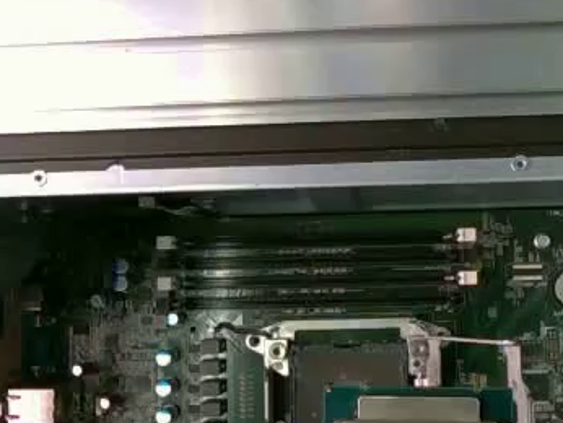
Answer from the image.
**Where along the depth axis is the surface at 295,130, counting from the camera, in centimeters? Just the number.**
18.3

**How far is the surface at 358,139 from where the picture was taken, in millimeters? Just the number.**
181

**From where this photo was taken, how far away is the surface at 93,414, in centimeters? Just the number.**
33.8

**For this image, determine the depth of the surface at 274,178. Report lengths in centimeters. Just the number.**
18.4

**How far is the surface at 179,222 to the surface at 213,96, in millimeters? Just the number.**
79

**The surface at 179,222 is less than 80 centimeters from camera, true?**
yes

